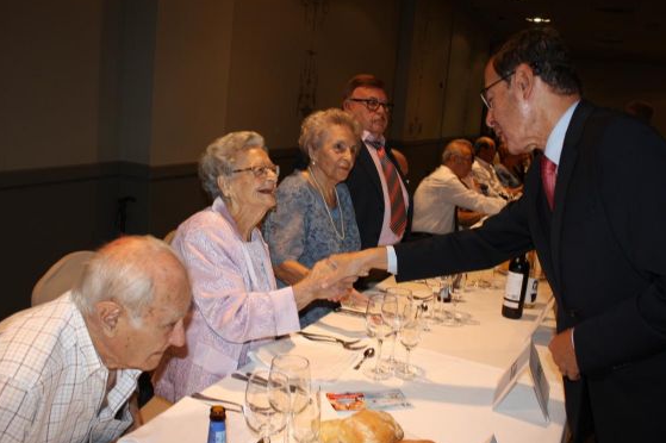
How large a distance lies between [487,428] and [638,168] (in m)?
0.80

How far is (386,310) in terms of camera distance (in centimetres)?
199

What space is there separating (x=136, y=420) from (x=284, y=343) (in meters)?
0.54

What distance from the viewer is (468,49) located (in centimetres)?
1414

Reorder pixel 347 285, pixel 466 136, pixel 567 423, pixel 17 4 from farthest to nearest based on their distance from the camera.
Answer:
pixel 466 136 → pixel 17 4 → pixel 347 285 → pixel 567 423

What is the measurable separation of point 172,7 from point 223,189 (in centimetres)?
225

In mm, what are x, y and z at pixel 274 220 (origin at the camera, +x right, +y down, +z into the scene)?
(-271, -3, 2918)

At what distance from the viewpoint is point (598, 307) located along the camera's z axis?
1.77m

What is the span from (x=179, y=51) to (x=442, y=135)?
961 centimetres

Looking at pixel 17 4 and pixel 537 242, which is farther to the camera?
pixel 17 4

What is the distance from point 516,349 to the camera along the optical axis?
7.77ft

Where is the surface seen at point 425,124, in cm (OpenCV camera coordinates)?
(173, -181, 1166)

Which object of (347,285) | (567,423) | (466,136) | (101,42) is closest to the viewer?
(567,423)

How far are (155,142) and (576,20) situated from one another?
991 cm

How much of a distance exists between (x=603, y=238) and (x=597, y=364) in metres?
0.34

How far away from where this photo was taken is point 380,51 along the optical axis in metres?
8.93

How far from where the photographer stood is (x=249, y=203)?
7.95ft

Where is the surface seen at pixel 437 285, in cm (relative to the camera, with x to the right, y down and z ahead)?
(51, 31, 304)

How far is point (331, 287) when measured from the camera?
2265mm

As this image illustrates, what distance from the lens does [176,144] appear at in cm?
449

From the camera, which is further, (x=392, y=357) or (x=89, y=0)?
(x=89, y=0)

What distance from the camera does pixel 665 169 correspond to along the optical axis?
1.58 meters

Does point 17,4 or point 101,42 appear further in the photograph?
point 101,42
